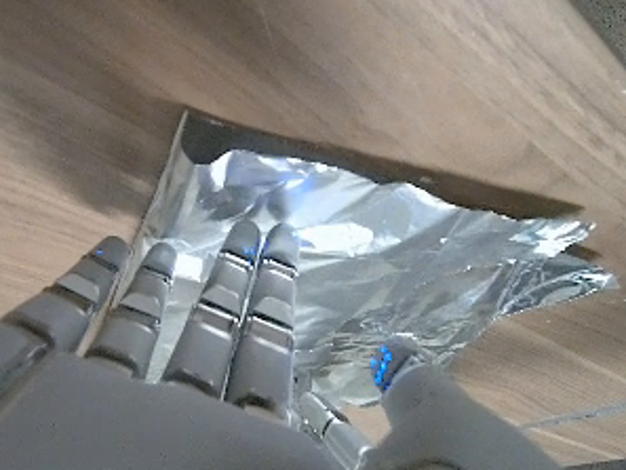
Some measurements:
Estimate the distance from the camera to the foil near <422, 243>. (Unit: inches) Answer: 8.9
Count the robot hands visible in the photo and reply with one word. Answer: One
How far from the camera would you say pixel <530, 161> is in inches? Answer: 8.1
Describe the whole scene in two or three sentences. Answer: A grey robotic hand with jointed fingers reaches over a crinkled, shiny silver sheet that looks like foil. The sheet has ragged edges and lies on a brown surface with a wood-grain pattern. Small blue marks can be seen on some of the fingertips.
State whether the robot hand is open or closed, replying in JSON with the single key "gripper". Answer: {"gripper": "open"}
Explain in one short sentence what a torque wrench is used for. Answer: A torque wrench is used to tighten a bolt or nut to a specific torque.
